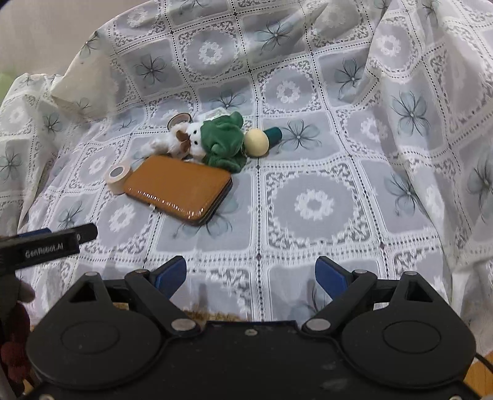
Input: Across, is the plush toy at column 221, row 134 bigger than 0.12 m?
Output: Nope.
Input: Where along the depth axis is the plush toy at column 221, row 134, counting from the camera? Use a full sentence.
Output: Along the camera's viewing axis, the plush toy at column 221, row 134 is 0.272 m out.
